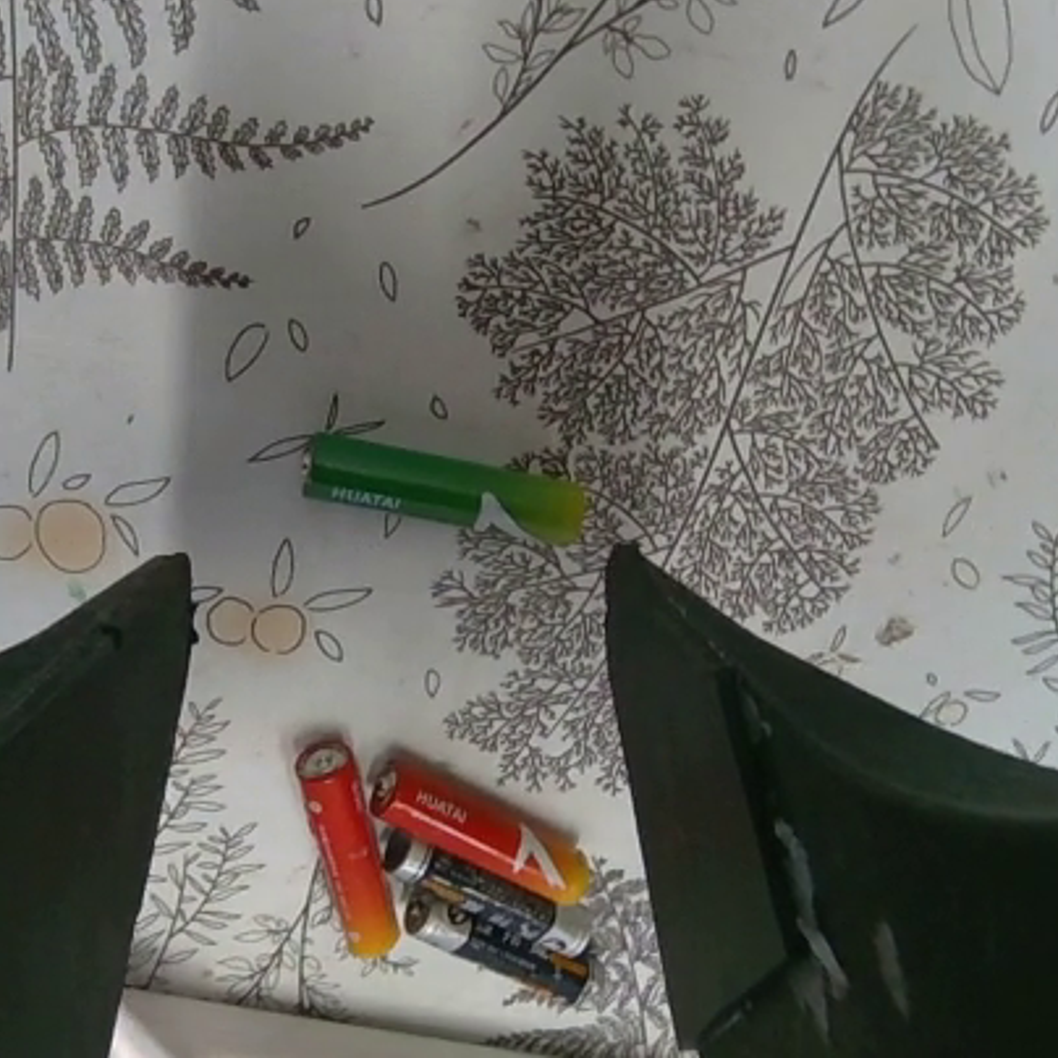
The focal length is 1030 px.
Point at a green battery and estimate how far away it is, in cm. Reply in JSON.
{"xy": [344, 470], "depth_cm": 15.2}
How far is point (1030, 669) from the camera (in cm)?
18.9
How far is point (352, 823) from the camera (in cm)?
17.6
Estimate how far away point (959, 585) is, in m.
0.181
